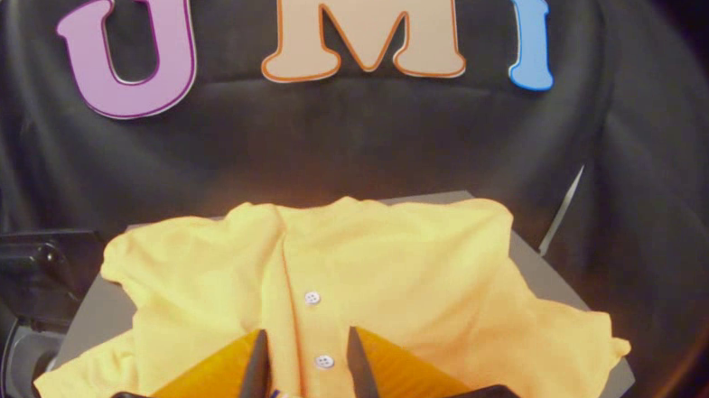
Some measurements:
Q1. Is distance camera to the point at 316,68 smaller than 9.8 inches? Format: JSON
A1. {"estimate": false}

Q2. Checking: how far is the point at 436,103 from my camera right now? Measure in inches. Format: JSON
A2. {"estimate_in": 19.5}

Q3. What distance is there between the point at 553,192 and the point at 436,103? Measure in inches. Format: JSON
A3. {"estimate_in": 19.7}

Q4. How much is the distance from the point at 349,184 to the point at 78,197? Measure in inches. Format: JSON
A4. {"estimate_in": 23.4}

Q5. For this photo, is the point at 349,184 or the point at 553,192 closer to the camera? Format: JSON
A5. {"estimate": "point at 349,184"}

Q6. Which is farther from the spot the photo was taken from, the point at 338,80 or the point at 412,129? Format: JSON
A6. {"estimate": "point at 412,129"}

Q7. How far does the camera sit from the point at 78,197? Measure in inches. Format: JSON
A7. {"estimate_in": 17.1}

Q8. What is the direct line distance between the point at 338,80 and the point at 316,68? Measure in inches. Format: JSON
A8. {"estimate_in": 1.7}

